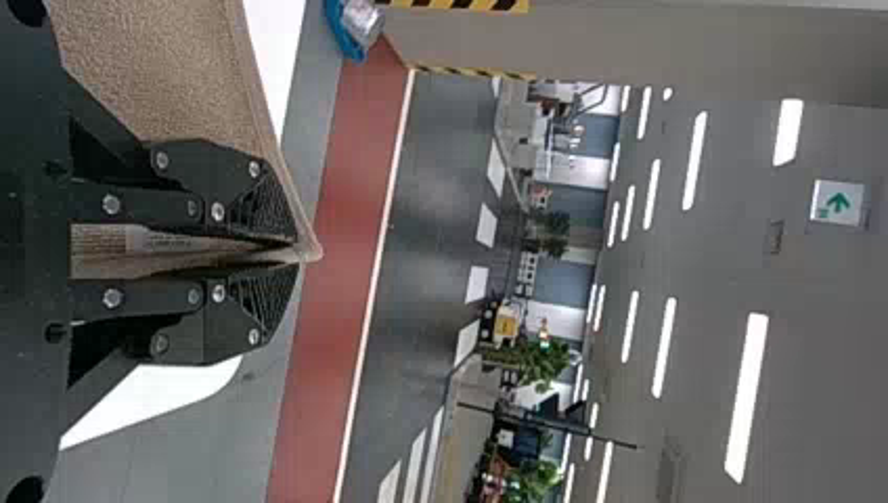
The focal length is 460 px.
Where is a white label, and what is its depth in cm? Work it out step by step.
Pixel: (836, 202)
Edges: (835, 224), (840, 182)
Size in pixels = √((840 - 835)² + (224 - 182)²) = 42 px
Actual size ≈ 22.7 cm
Distance = focal length × actual size / size in pixels = 460 × 22.7 / 42 = 248.6 cm
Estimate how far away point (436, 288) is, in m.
4.781
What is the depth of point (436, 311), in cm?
494.7
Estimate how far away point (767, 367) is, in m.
3.184
